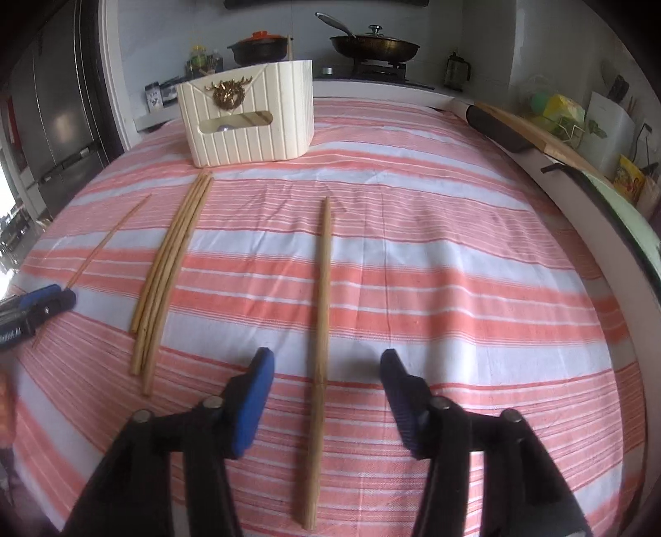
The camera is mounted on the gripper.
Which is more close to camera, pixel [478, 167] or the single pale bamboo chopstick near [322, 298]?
the single pale bamboo chopstick near [322, 298]
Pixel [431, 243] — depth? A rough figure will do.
about 18 centimetres
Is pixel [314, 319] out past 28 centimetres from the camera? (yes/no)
no
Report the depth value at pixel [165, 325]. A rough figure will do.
about 14 centimetres
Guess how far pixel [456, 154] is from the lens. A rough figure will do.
about 30 centimetres
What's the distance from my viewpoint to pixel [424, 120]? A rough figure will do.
about 42 centimetres
